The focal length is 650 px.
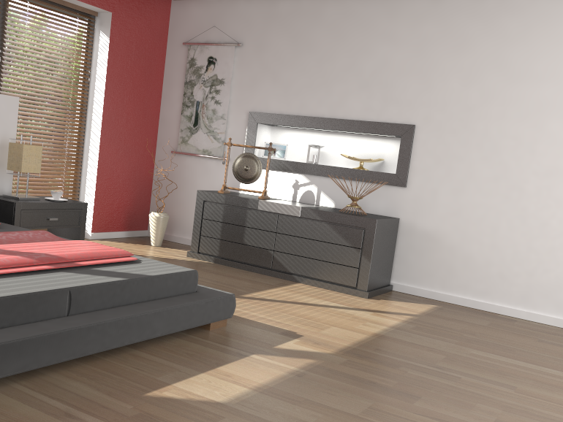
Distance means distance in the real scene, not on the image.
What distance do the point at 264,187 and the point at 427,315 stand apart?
6.08 feet

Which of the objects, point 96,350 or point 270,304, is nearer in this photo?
point 96,350

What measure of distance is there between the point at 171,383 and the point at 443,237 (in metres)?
3.16

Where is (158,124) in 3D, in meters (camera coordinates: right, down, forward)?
(-1.27, -0.89, 6.65)

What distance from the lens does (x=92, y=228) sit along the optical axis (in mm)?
6056

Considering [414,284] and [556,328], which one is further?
[414,284]

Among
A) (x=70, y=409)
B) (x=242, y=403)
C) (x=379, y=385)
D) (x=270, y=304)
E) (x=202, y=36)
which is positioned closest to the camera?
(x=70, y=409)

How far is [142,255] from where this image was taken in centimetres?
552

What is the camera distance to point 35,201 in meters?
4.83

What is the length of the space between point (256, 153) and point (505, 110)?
2.24 meters

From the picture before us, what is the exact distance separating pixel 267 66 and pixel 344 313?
8.81 feet

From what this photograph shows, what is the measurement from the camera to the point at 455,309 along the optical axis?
16.2 ft

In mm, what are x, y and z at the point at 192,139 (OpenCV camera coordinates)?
(-882, -714, 6420)

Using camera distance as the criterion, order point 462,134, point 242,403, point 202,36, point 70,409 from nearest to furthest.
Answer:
point 70,409, point 242,403, point 462,134, point 202,36

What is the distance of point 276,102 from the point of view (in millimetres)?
5973

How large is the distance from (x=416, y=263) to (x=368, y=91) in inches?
58.9

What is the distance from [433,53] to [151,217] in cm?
288

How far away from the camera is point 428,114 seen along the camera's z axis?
17.3ft

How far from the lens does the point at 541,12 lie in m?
4.87

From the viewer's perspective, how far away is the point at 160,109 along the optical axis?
6648 mm

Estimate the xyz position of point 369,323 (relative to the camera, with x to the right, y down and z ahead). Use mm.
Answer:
(561, 717, 4151)

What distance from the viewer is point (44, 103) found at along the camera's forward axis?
562 centimetres

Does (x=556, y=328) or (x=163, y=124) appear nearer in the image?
(x=556, y=328)
